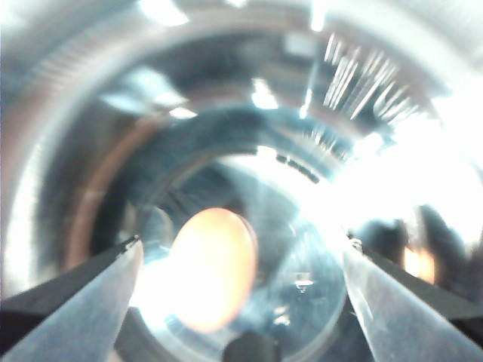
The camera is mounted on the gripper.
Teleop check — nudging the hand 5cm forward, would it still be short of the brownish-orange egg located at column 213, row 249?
yes
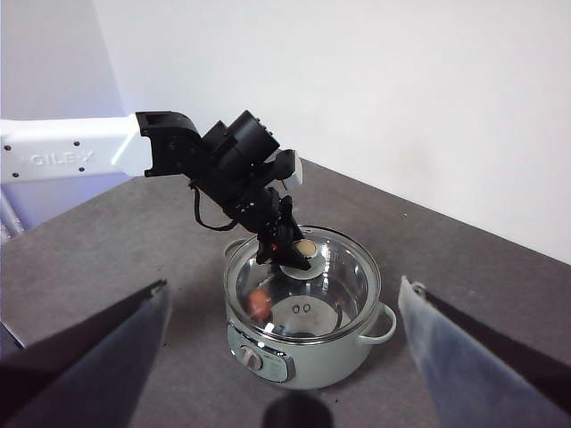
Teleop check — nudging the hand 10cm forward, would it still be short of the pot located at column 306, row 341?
yes
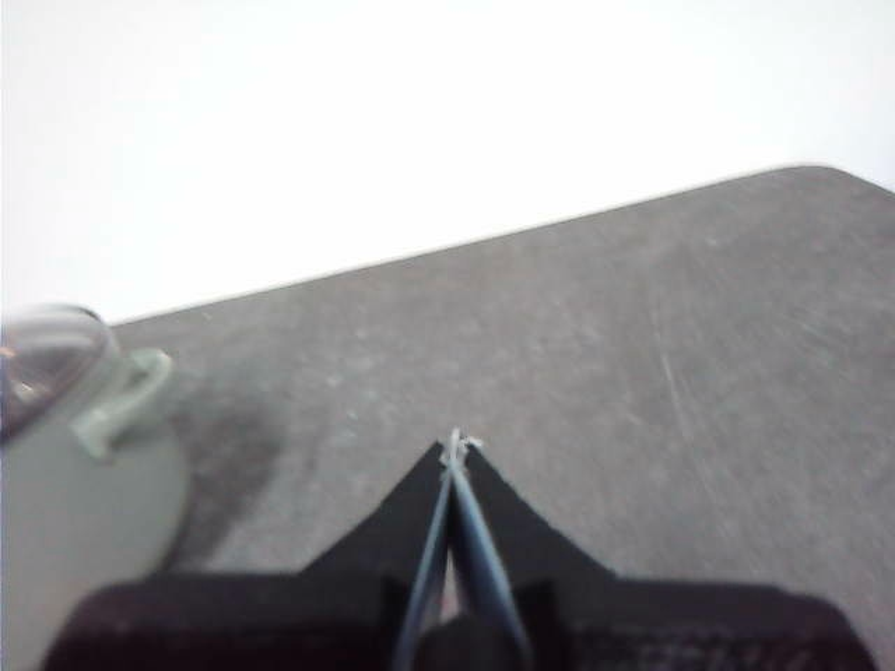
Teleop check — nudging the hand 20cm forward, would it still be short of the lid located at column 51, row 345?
yes
